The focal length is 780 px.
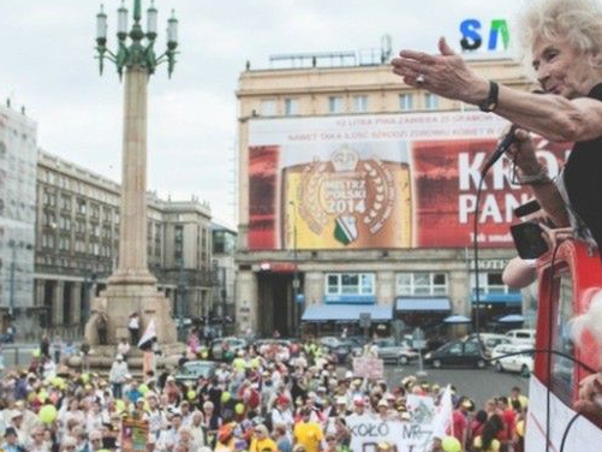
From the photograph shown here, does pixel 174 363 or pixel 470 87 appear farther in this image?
pixel 174 363

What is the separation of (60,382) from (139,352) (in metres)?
9.48

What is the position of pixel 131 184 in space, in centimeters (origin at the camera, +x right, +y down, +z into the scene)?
(-699, -171, 3195)

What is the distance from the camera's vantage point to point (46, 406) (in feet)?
43.1

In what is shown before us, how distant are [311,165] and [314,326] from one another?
1119cm

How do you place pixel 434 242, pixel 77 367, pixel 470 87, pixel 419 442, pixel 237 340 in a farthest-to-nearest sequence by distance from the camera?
pixel 434 242 → pixel 237 340 → pixel 77 367 → pixel 419 442 → pixel 470 87

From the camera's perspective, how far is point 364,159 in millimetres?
53956

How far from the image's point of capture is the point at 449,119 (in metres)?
54.1

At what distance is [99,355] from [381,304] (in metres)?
28.7

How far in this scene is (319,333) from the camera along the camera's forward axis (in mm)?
54740

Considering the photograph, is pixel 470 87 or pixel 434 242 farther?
pixel 434 242

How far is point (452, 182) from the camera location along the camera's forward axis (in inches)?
2110

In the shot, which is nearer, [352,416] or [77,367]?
[352,416]

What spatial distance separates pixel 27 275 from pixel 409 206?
96.6ft

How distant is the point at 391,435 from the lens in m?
12.0

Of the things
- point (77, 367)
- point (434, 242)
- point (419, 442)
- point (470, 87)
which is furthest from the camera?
point (434, 242)

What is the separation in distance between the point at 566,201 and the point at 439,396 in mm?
13105

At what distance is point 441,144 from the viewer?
53766 millimetres

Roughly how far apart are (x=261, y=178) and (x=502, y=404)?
42.3 m

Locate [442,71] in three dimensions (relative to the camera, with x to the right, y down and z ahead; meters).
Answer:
(0.39, -0.43, 2.19)

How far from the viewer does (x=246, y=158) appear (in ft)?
185

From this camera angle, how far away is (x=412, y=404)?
1318cm

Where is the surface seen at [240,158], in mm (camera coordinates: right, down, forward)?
(-4492, -5046, 58021)
